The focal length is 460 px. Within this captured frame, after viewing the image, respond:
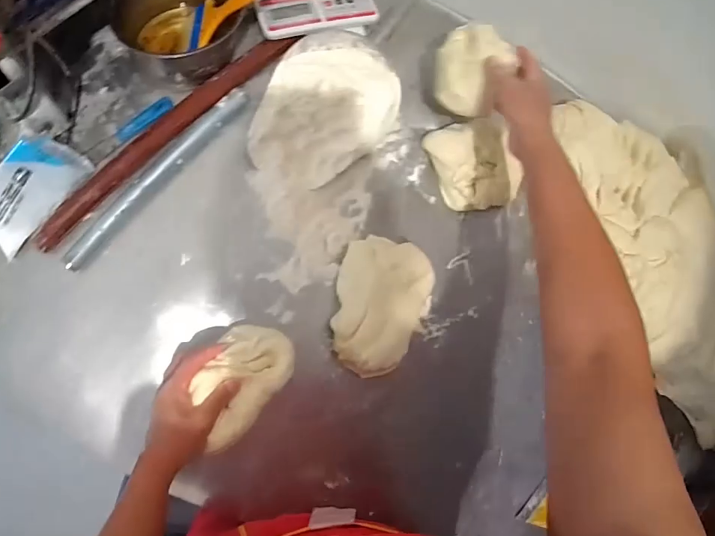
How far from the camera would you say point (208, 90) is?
500 mm

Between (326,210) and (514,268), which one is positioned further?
(514,268)

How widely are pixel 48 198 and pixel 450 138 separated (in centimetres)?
49.1

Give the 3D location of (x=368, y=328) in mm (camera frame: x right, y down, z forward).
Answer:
(13, 66, 503)

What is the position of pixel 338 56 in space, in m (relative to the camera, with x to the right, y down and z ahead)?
(-0.013, -0.254, 0.514)

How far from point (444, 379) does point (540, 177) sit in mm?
299

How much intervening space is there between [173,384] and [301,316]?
173mm

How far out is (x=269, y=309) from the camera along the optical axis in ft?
1.72

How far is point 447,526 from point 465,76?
1.913 ft

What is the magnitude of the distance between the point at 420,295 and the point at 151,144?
1.182 feet

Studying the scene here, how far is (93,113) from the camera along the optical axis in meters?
0.49

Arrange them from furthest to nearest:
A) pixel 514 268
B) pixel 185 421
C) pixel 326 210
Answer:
pixel 514 268 > pixel 326 210 > pixel 185 421

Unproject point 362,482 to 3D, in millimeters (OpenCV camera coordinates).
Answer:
(16, 272, 544)

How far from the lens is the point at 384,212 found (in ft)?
1.89

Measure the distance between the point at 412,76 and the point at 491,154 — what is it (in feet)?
0.51

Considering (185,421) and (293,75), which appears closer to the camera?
(185,421)

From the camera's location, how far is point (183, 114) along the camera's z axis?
49.6 centimetres

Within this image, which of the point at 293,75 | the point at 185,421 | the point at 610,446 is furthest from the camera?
the point at 293,75

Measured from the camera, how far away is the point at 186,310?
51.1cm

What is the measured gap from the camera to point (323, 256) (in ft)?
1.78

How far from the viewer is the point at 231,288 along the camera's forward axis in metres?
0.52

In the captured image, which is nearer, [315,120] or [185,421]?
[185,421]

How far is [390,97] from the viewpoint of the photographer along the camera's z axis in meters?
0.52
